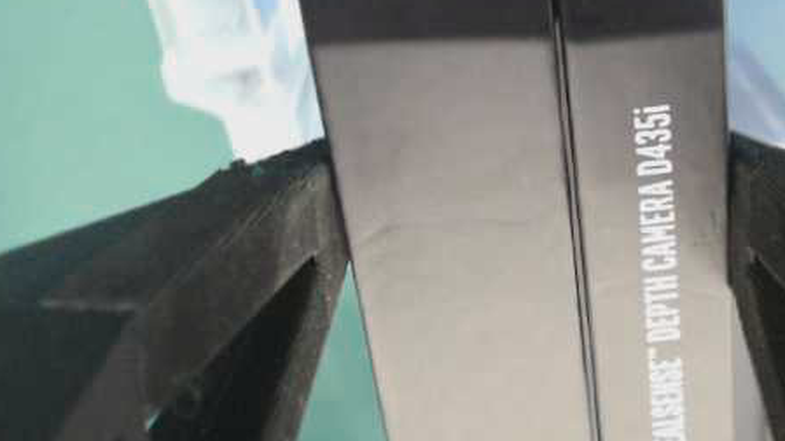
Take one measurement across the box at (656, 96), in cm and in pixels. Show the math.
Real span ~ 2.0 cm
Edge pixels: (569, 98), (725, 96)
Span in the image = sqrt((725 - 569)**2 + (98 - 96)**2) = 156 px
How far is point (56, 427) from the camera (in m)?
0.091
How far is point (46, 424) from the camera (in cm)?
9.1
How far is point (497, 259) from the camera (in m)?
0.156
